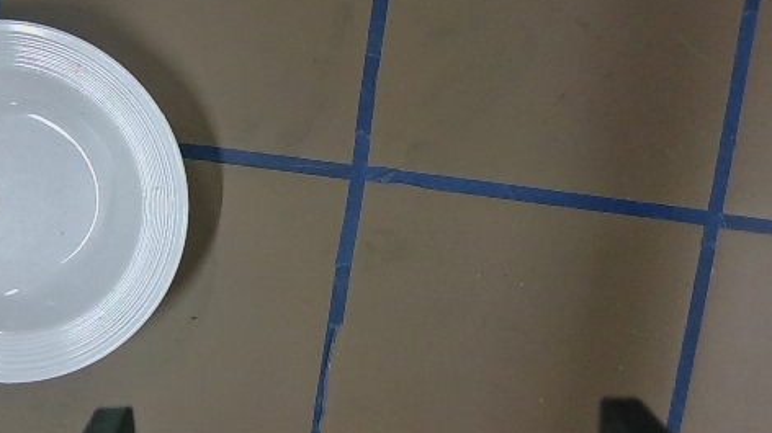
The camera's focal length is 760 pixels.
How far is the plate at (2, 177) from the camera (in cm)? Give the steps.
Real span ≈ 22.3 cm
Edge pixels: (3, 22), (3, 381)
Span in the image = 381 - 22 = 359 px
Depth = focal length * real span / span in the image = 760 * 22.3 / 359 = 47.2 cm
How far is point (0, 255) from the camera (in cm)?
48.8
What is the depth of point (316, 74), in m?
0.488
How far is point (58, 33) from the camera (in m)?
0.450
